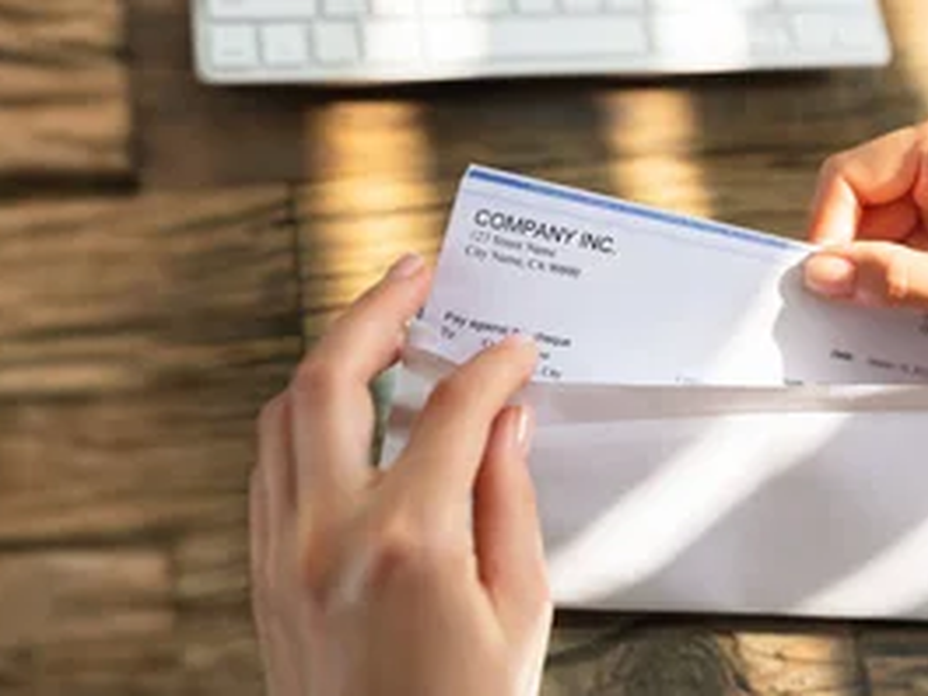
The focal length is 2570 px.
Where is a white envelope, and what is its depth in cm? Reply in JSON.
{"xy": [775, 491], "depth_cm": 90.6}
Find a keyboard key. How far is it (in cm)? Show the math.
Position in the image: (537, 36)
Edge pixels: (425, 40), (642, 36)
Size in pixels = √((642 − 425)² + (40 − 36)²) = 217 px
Actual size ≈ 8.2 cm
Depth = focal length × actual size ÷ size in pixels = 2570 × 8.2 ÷ 217 = 97.1 cm
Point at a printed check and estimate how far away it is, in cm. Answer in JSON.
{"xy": [677, 302], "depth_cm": 85.8}
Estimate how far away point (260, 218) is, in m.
0.97
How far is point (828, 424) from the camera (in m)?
0.89
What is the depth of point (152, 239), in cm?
96.8
